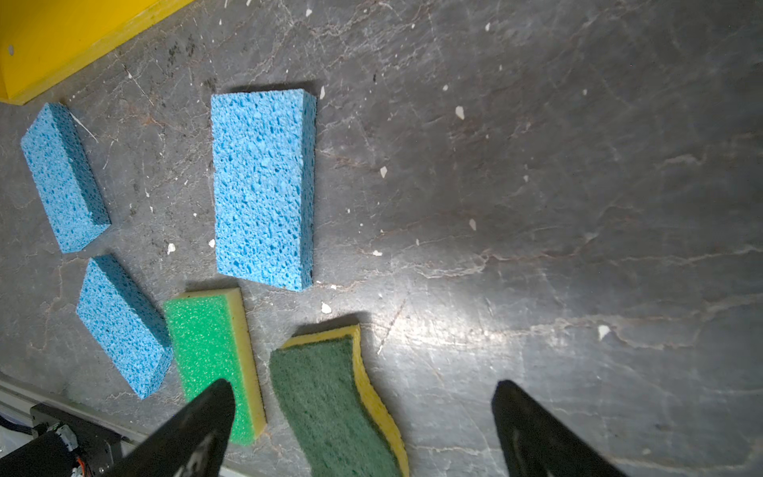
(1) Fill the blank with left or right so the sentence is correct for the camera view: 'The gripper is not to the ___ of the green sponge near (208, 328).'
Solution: left
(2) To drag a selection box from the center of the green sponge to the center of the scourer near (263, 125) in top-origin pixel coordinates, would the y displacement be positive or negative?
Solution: negative
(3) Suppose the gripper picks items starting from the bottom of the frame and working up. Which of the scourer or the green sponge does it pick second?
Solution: the scourer
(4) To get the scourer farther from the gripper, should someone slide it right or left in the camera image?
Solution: left
